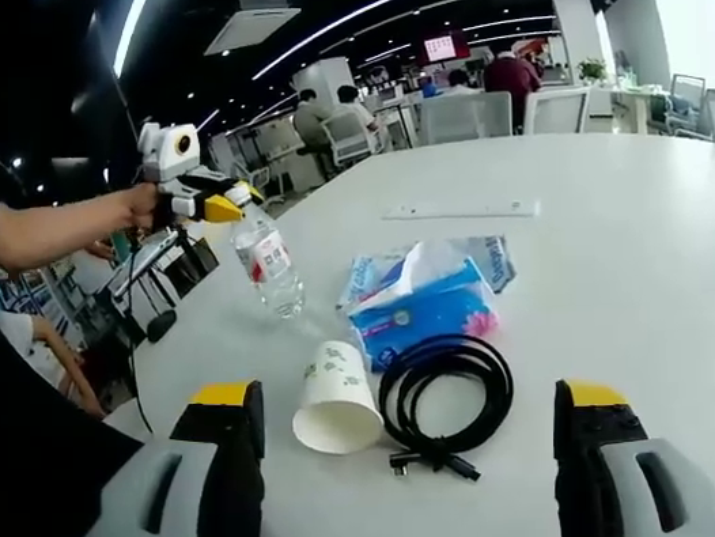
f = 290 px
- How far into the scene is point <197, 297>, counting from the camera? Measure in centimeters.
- Roughly 62.8 centimeters.
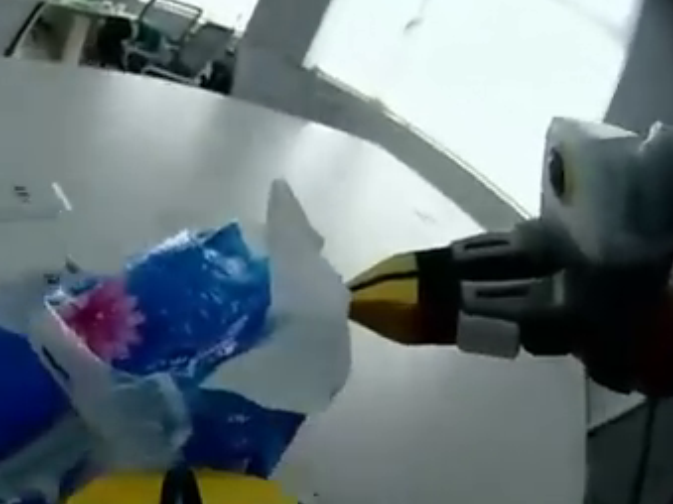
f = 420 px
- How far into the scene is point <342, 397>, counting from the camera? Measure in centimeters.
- Roughly 28.5 centimeters.
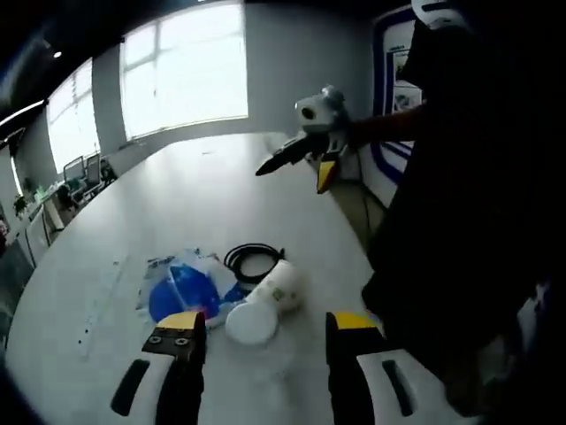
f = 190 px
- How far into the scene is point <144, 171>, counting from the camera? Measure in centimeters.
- Roughly 94.1 centimeters.
